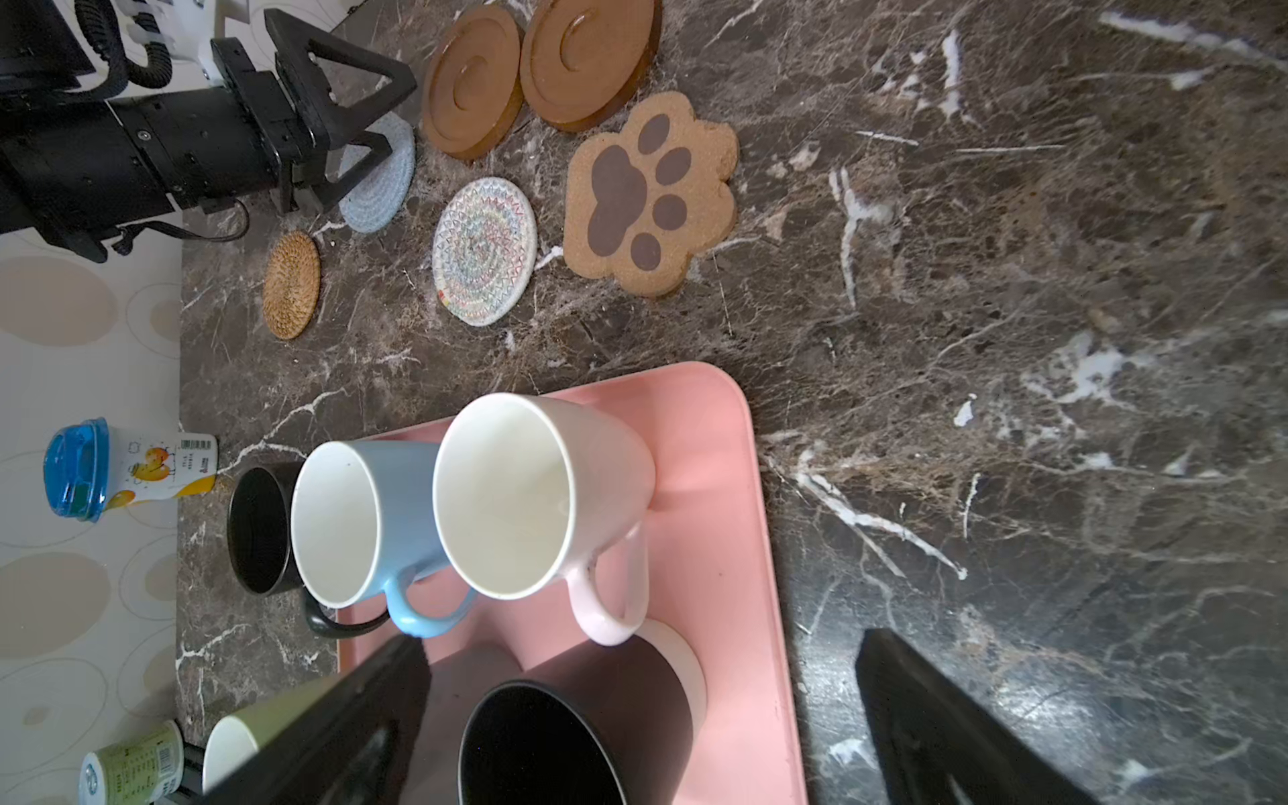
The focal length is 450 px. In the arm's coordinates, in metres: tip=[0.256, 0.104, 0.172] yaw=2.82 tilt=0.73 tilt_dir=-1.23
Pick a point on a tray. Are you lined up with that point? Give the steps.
Tray: pixel (712, 522)
Going straight down, the gripper lands at: (786, 528)
Offset right in the image ≈ -0.040 m
Offset up in the image ≈ 0.000 m
Image right, in the arm's axes = (cos(yaw), sin(yaw)) = (cos(2.82), sin(2.82)) = (-0.949, 0.316)
Image up, in the arm's axes = (-sin(yaw), cos(yaw)) = (-0.316, -0.949)
Move = offset right × image right + offset up × image up = -0.040 × (-0.949, 0.316) + 0.000 × (-0.316, -0.949) = (0.038, -0.013) m
New position = tip + move = (0.256, 0.104) + (0.038, -0.013) = (0.294, 0.091) m
Distance to move = √(0.038² + (-0.013)²) = 0.040 m
Lined up (within 0.02 m)? 0.040 ≥ 0.02, so no
